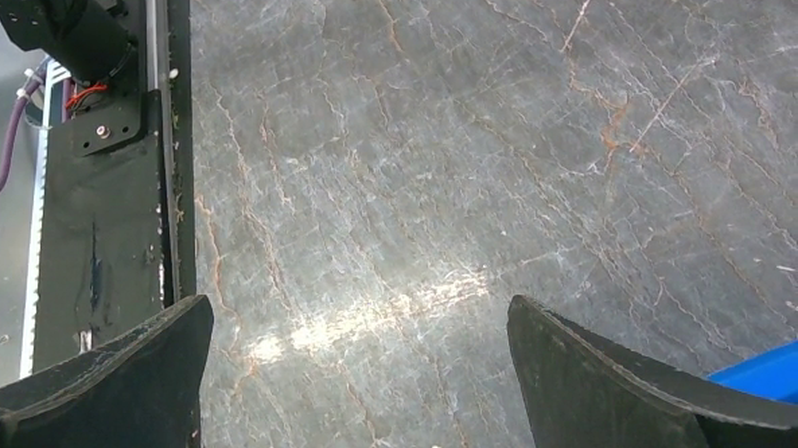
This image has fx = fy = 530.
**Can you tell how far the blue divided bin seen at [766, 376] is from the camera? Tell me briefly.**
Around 19.3 centimeters.

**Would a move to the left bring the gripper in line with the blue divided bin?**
Nope.

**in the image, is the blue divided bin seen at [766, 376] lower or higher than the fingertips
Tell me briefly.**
In the image, the blue divided bin seen at [766, 376] appears lower than the fingertips.

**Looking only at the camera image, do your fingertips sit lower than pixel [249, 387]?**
Nope.

